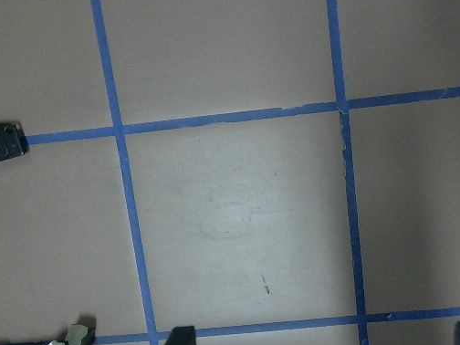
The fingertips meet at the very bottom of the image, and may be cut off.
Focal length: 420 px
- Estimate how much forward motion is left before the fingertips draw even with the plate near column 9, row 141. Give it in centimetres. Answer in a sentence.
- Only counting the approach direction, the plate near column 9, row 141 is forward of the fingertip plane by 29.6 centimetres.
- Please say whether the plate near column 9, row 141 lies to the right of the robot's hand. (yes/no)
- No.
